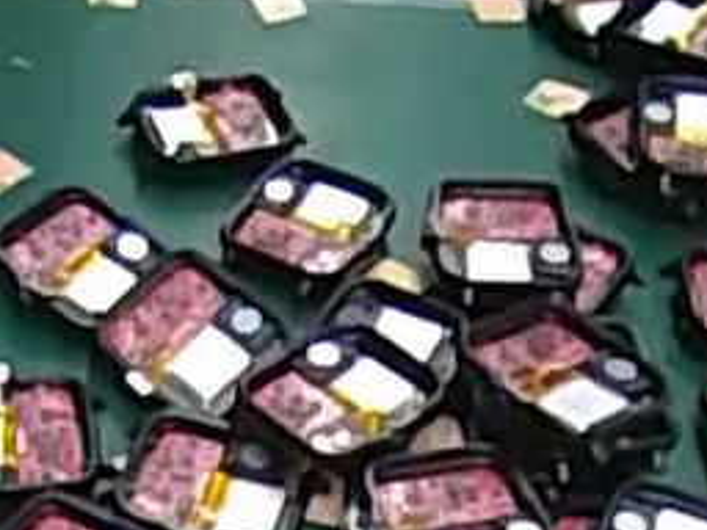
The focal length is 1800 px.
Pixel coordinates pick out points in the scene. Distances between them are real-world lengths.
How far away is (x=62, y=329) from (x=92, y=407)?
1.03 inches

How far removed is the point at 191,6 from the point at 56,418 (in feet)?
0.614

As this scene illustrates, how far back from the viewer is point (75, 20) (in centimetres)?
56.8

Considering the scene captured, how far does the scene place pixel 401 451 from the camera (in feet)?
1.384

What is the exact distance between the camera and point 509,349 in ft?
1.435

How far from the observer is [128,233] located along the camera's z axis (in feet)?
1.554

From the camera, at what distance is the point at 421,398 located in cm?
43.6

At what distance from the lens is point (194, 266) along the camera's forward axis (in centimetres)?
45.6

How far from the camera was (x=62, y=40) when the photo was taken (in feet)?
1.826

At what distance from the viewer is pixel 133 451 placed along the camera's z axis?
43.2 centimetres

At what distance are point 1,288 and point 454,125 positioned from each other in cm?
15.1

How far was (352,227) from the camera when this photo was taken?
0.492 meters

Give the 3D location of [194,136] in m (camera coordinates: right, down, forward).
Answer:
(-0.045, -0.037, 0.516)

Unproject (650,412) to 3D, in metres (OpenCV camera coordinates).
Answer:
(0.067, 0.034, 0.431)

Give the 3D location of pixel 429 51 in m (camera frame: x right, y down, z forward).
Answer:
(0.022, -0.066, 0.574)

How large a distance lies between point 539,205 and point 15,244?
138 mm
